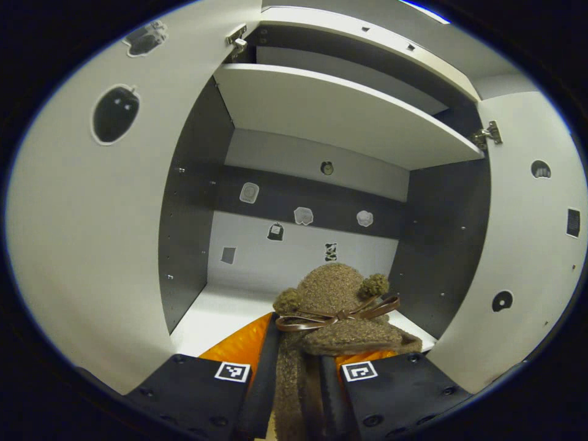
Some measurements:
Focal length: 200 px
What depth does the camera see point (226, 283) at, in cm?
46.7 centimetres or so.
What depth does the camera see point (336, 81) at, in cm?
19.8 centimetres or so.
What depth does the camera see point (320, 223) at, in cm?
47.3 centimetres or so.
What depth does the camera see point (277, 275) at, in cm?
48.1 centimetres or so.
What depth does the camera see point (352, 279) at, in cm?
13.7 centimetres or so.
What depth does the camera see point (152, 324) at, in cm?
13.4 centimetres or so.
